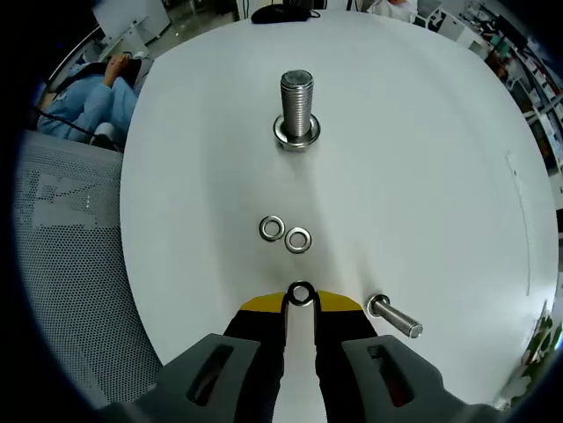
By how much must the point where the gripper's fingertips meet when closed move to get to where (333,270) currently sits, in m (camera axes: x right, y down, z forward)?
(0.017, -0.012, 0.002)

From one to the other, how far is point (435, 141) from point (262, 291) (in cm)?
22.5

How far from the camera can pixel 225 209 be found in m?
0.14

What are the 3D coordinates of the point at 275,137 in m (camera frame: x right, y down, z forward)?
(-0.017, -0.063, 0.152)

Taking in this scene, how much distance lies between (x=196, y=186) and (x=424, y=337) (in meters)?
0.25

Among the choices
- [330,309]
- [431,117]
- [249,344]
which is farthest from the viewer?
[431,117]

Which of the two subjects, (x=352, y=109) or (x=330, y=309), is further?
(x=352, y=109)

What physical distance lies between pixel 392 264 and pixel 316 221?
7.1 cm

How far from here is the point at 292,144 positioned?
0.14 m

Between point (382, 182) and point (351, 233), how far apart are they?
0.05m

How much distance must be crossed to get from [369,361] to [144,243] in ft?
0.64

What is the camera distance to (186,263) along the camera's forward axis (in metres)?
0.13

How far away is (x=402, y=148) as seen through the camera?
0.15 m

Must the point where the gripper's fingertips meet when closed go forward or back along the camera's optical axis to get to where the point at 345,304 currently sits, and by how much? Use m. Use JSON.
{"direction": "back", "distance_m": 0.039}

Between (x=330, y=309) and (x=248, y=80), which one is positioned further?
(x=248, y=80)

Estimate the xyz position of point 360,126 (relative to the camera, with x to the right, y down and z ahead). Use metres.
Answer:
(0.060, -0.078, 0.153)

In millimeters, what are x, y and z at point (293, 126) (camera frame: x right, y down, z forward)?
(-2, -60, 123)

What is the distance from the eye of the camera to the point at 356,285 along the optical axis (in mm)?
127

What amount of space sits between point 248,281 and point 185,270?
0.06m

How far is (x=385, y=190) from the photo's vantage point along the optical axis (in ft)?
0.46

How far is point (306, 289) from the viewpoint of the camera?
0.413 ft

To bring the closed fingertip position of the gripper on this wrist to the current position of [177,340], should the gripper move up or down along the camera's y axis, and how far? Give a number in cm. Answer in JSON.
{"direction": "down", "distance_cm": 6.8}

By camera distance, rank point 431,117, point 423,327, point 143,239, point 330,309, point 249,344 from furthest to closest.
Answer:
point 431,117 > point 143,239 > point 423,327 > point 330,309 > point 249,344

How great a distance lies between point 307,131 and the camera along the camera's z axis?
0.439ft

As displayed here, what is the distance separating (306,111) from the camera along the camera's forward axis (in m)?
0.11

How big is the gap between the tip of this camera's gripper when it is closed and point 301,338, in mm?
45
